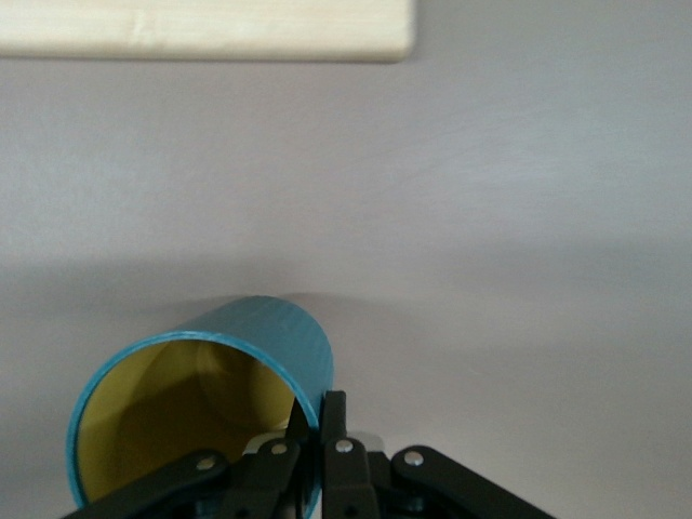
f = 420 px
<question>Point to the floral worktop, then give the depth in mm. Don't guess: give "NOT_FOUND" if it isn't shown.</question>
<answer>NOT_FOUND</answer>
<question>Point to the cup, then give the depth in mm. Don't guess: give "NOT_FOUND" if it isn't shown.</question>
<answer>(264, 345), 136 millimeters</answer>
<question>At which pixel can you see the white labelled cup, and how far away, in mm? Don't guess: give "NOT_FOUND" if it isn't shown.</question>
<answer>NOT_FOUND</answer>
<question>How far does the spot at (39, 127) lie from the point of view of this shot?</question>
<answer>Approximately 234 millimeters.</answer>
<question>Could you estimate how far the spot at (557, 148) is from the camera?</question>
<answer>It's roughly 249 millimeters from the lens.</answer>
